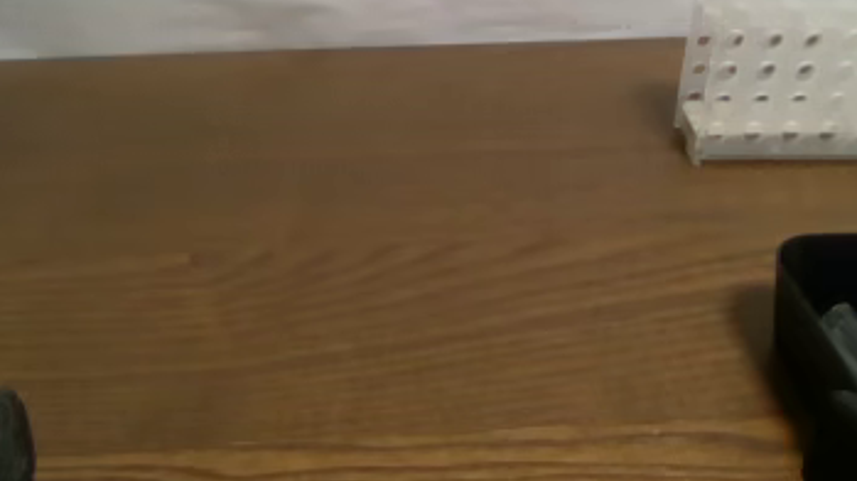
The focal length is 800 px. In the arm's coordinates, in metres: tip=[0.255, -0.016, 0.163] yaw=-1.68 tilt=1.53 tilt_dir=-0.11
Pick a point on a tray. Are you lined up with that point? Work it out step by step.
Tray: pixel (811, 315)
Going straight down, the gripper lands: below the image
Offset right in the image ≈ 0.144 m
Offset up in the image ≈ 0.182 m
Image right, in the arm's axes = (cos(yaw), sin(yaw)) = (cos(-1.68), sin(-1.68)) = (-0.109, -0.994)
Image up, in the arm's axes = (-sin(yaw), cos(yaw)) = (0.994, -0.109)
Move = offset right × image right + offset up × image up = 0.144 × (-0.109, -0.994) + 0.182 × (0.994, -0.109) = (0.165, -0.163) m
New position = tip + move = (0.255, -0.016) + (0.165, -0.163) = (0.420, -0.179) m
Distance to move = √(0.165² + (-0.163)²) = 0.232 m
Lined up (within 0.02 m)? 0.232 ≥ 0.02, so no
